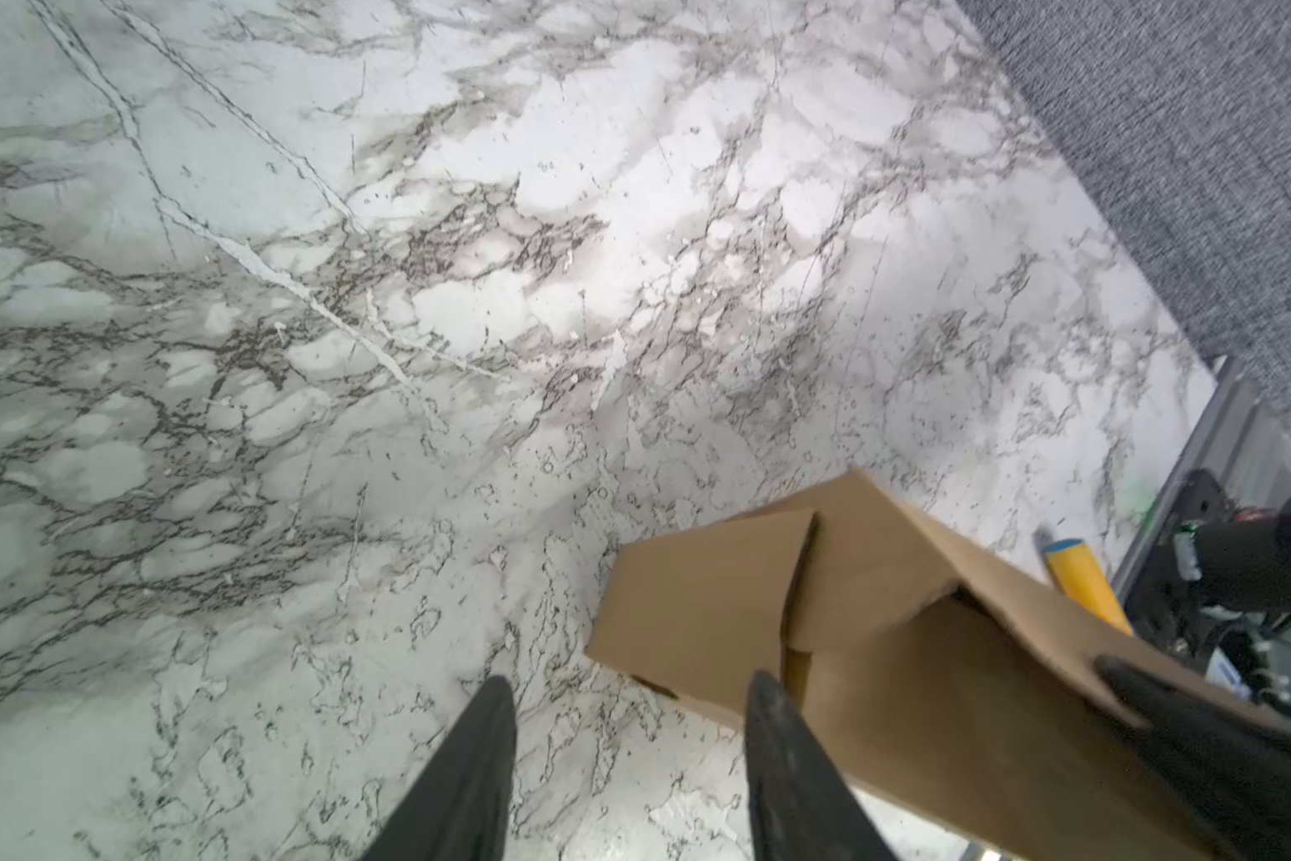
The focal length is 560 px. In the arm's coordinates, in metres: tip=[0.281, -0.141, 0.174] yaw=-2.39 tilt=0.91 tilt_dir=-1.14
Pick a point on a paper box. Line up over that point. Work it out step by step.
Paper box: at (885, 626)
Where the gripper would land: (473, 664)
Gap right in the picture ≈ 0.055 m
Gap up in the picture ≈ 0.012 m
Picture right, in the arm's axes = (cos(yaw), sin(yaw)) = (cos(-2.39), sin(-2.39)) = (-0.731, -0.683)
Picture up, in the arm's axes = (-sin(yaw), cos(yaw)) = (0.683, -0.731)
Move = gap right × picture right + gap up × picture up = 0.055 × (-0.731, -0.683) + 0.012 × (0.683, -0.731) = (-0.032, -0.046) m
Target = tip + move = (0.281, -0.141) + (-0.032, -0.046) = (0.249, -0.187) m
Length of the move = √((-0.032)² + (-0.046)²) = 0.056 m
Lined up before moving (within 0.02 m)? 0.056 ≥ 0.02, so no
